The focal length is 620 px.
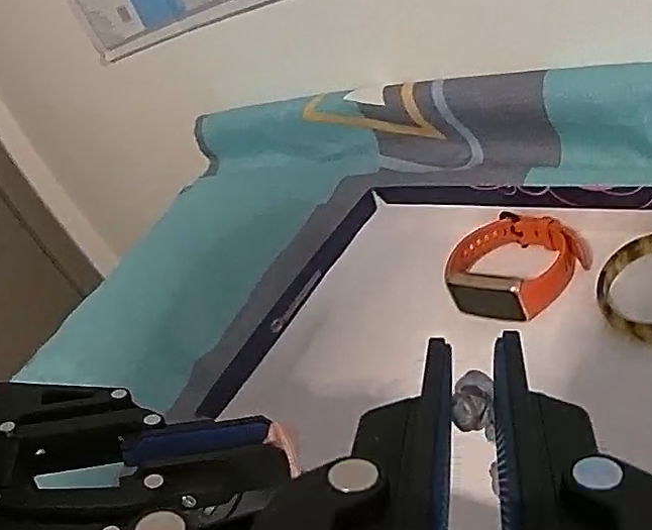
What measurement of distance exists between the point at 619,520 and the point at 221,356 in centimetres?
35.2

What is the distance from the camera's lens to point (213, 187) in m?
0.624

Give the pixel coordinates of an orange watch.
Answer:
(511,276)

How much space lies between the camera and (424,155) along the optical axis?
474 mm

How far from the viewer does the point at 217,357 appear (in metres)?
0.402

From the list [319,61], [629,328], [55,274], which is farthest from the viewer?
[55,274]

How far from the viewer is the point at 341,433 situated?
0.300 metres

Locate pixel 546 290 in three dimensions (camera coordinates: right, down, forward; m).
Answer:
(0.104, 0.013, 0.280)

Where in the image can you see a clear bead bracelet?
(470, 405)

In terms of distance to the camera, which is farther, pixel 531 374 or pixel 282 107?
pixel 282 107

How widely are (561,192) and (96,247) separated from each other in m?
1.410

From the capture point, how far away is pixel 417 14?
408mm

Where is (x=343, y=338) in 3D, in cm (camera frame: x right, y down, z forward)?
(0.9, 4.2, 35.0)

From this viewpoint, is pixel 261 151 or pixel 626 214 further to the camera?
pixel 261 151

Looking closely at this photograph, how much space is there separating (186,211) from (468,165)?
29.8cm

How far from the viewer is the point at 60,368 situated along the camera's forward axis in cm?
50.6

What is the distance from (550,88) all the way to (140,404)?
0.346 meters

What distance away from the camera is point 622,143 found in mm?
343

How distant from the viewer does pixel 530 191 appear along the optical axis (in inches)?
12.37
